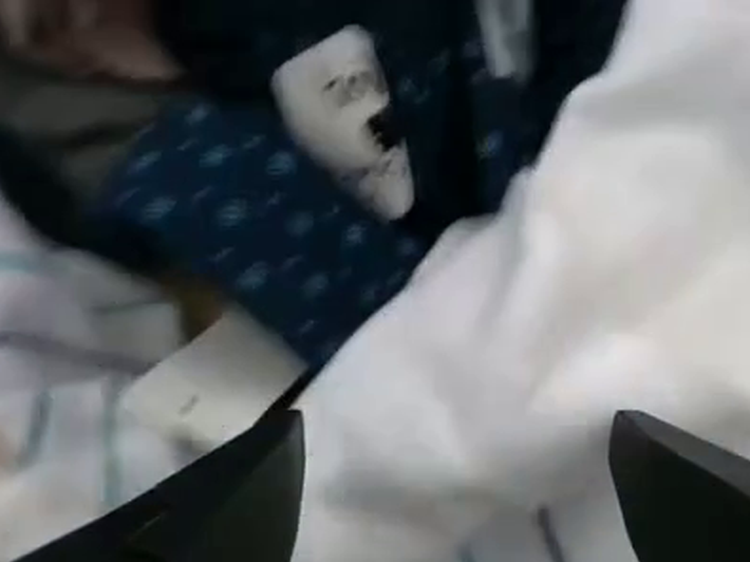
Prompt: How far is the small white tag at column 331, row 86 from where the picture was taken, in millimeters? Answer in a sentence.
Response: Measured from the camera, the small white tag at column 331, row 86 is 153 mm away.

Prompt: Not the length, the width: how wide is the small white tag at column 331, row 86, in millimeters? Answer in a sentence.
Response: The span of the small white tag at column 331, row 86 from edge to edge is 23 mm.

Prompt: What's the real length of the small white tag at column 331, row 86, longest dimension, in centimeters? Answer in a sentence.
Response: At full length, the small white tag at column 331, row 86 measures close to 4.1 cm.

